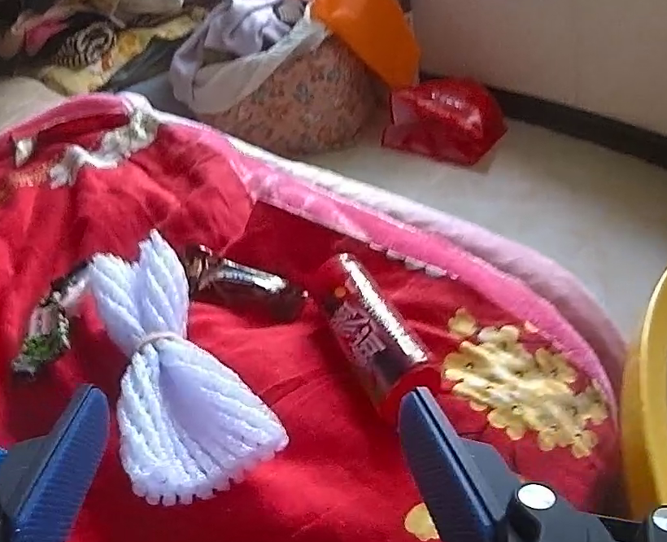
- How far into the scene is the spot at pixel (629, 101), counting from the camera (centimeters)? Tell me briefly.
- The spot at pixel (629, 101) appears at a camera distance of 115 cm.
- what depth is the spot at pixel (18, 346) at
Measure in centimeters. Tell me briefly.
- Along the camera's viewing axis, the spot at pixel (18, 346) is 25 cm out.
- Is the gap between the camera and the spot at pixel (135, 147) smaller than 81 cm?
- yes
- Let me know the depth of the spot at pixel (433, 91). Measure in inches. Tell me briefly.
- The spot at pixel (433, 91) lies at roughly 55 in from the camera.
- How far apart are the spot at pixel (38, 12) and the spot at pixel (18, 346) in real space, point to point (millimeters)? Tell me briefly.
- Going straight from the spot at pixel (38, 12) to the spot at pixel (18, 346) covers 1533 mm.
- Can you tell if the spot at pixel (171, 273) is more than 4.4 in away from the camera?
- yes
